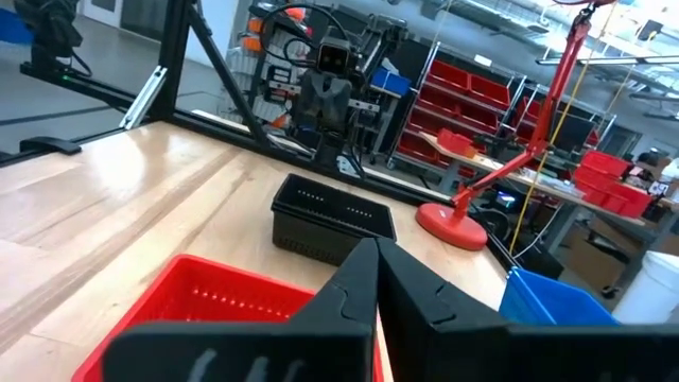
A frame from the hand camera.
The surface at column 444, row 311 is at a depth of 0.2 ft.
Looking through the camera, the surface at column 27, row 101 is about 8.3 ft away.
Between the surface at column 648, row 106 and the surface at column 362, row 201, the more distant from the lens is the surface at column 648, row 106.
